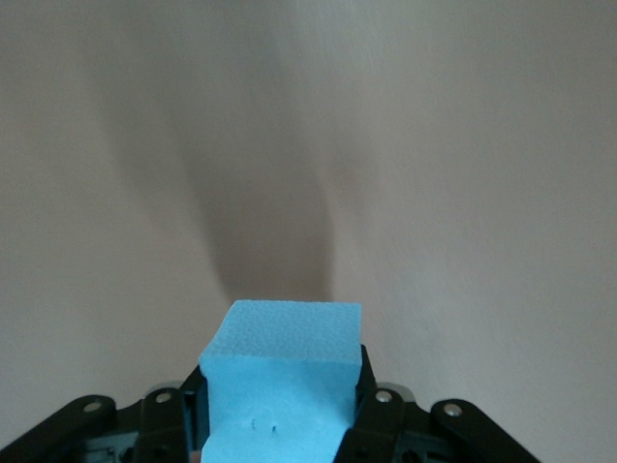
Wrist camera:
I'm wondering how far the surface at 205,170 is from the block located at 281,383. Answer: about 13.9 cm
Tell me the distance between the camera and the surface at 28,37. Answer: about 21.3 cm
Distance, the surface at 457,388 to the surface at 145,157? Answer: about 24.1 cm
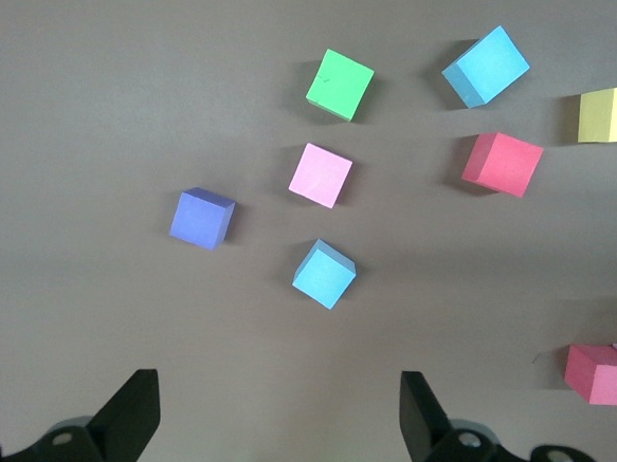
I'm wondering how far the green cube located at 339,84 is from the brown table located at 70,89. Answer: about 36.5 cm
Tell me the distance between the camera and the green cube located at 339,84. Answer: about 47.9 cm
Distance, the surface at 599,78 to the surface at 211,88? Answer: about 49.8 cm
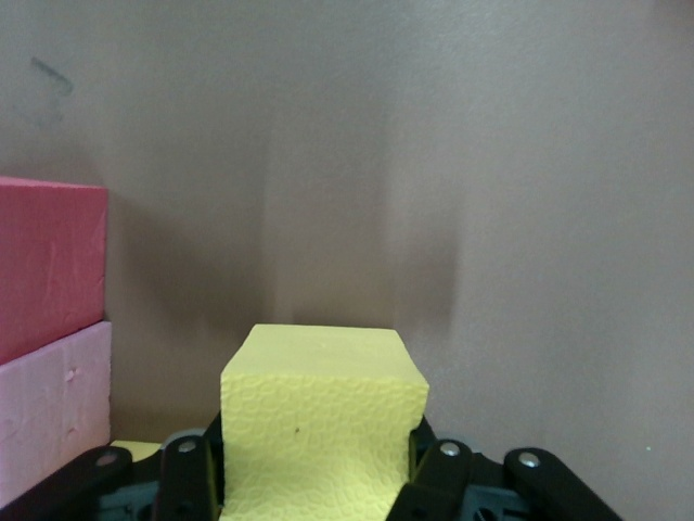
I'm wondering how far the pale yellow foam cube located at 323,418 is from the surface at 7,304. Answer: about 11.3 cm
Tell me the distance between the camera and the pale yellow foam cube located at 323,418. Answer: about 12.0 cm
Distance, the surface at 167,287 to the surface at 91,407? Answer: about 6.2 cm
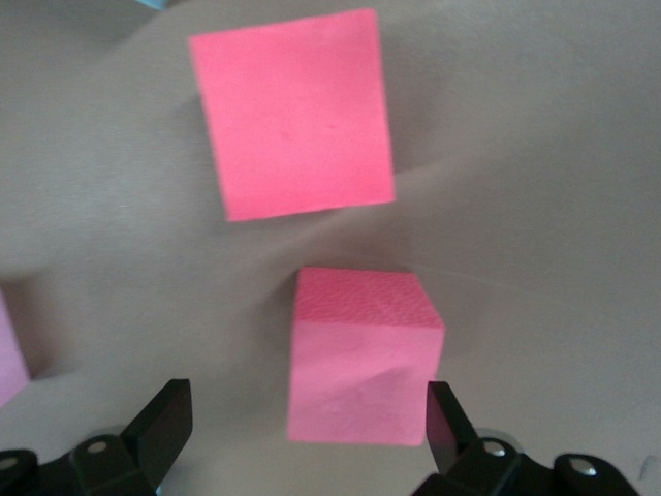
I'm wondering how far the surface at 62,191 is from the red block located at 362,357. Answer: about 16.7 cm
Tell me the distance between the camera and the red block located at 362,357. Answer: about 16.1 cm
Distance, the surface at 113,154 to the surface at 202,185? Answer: about 4.5 cm
